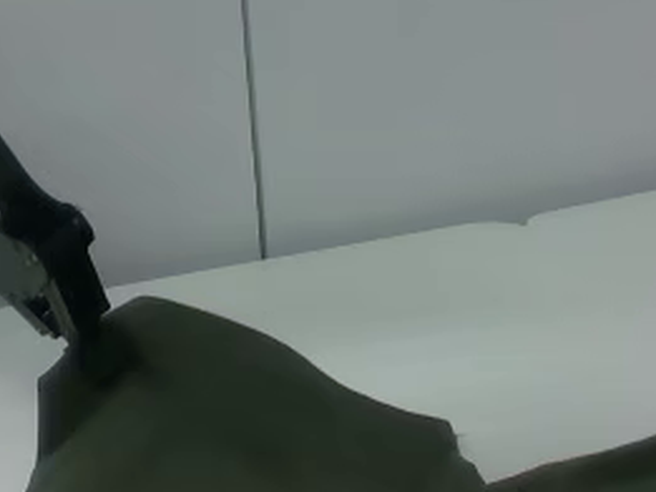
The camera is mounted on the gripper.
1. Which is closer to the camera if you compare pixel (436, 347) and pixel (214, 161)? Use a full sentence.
Between pixel (436, 347) and pixel (214, 161), the one more in the foreground is pixel (436, 347).
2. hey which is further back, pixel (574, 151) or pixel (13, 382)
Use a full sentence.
Given pixel (574, 151) and pixel (13, 382), the farther one from the lens is pixel (574, 151).
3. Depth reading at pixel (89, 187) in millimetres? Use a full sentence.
Pixel (89, 187) sits 899 millimetres from the camera.
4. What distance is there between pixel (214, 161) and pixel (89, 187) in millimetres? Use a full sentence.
Taking depth into account, pixel (214, 161) and pixel (89, 187) are 79 millimetres apart.
